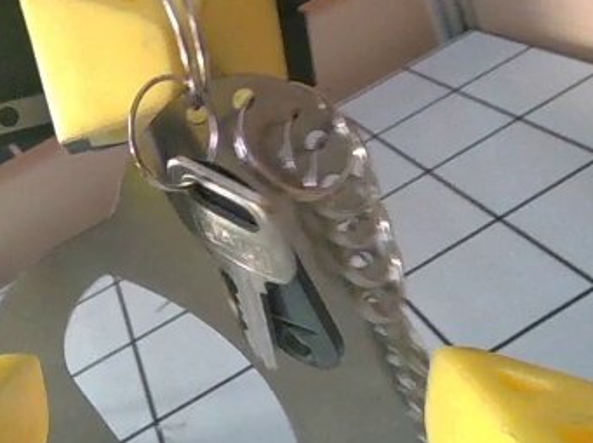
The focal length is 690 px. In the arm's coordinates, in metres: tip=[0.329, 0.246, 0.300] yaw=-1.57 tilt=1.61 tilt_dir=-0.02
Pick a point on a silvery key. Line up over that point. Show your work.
Silvery key: at (244, 228)
Spot straight below the gripper: below the image
Offset right in the image: about 0.006 m
Offset up in the image: about 0.025 m
Image right, in the arm's axes = (cos(yaw), sin(yaw)) = (cos(-1.57), sin(-1.57)) = (0.001, -1.000)
Image up, in the arm's axes = (-sin(yaw), cos(yaw)) = (1.000, 0.001)
Move = offset right * image right + offset up * image up = 0.006 * (0.001, -1.000) + 0.025 * (1.000, 0.001) = (0.025, -0.006) m
New position = tip + move = (0.329, 0.246) + (0.025, -0.006) = (0.354, 0.240) m
Length of the move = sqrt(0.025^2 + (-0.006)^2) = 0.026 m
Lined up before the move (within 0.02 m)? 0.026 >= 0.02, so no
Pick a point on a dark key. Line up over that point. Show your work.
Dark key: at (305, 322)
Spot straight below the gripper: below the image
Offset right in the image: about 0.008 m
Offset up in the image: about 0.025 m
Image right, in the arm's axes = (cos(yaw), sin(yaw)) = (cos(-1.57), sin(-1.57)) = (0.001, -1.000)
Image up, in the arm's axes = (-sin(yaw), cos(yaw)) = (1.000, 0.001)
Move = offset right * image right + offset up * image up = 0.008 * (0.001, -1.000) + 0.025 * (1.000, 0.001) = (0.025, -0.008) m
New position = tip + move = (0.329, 0.246) + (0.025, -0.008) = (0.354, 0.238) m
Length of the move = sqrt(0.025^2 + (-0.008)^2) = 0.026 m
Lined up before the move (within 0.02 m)? 0.026 >= 0.02, so no
